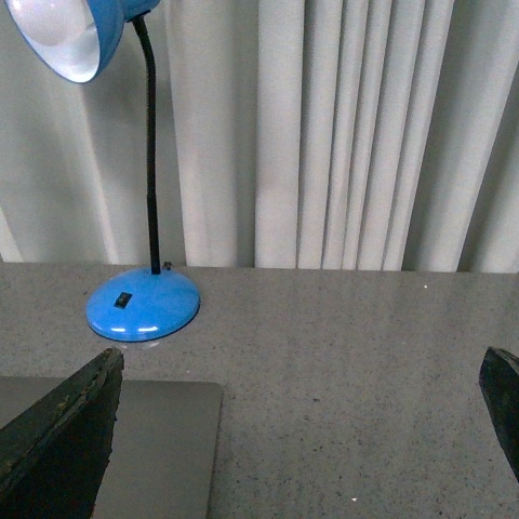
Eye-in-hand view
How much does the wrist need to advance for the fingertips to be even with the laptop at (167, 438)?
Around 0.170 m forward.
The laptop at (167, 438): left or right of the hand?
Looks like left.
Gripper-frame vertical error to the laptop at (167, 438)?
It's 0.246 m down.
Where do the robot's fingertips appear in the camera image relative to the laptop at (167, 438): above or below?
The robot's fingertips appear above the laptop at (167, 438) in the camera image.
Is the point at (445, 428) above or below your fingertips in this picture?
The point at (445, 428) appears below the fingertips in the picture.
